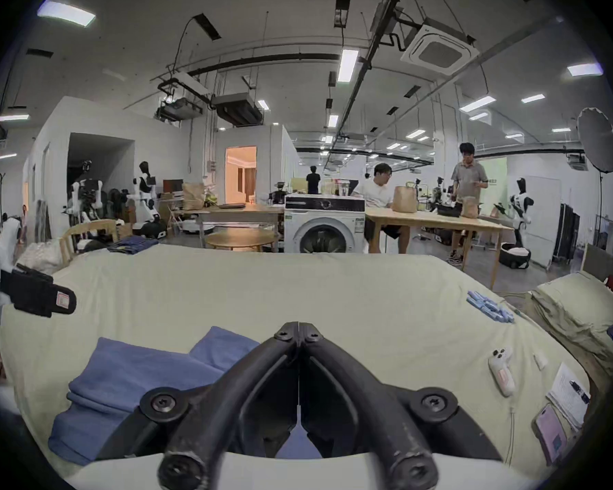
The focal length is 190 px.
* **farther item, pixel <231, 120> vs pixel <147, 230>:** Pixel <231, 120>
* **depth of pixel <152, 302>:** 44 centimeters
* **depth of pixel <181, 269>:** 68 centimeters
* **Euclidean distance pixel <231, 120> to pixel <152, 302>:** 615 centimeters
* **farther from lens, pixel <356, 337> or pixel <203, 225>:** Pixel <203, 225>
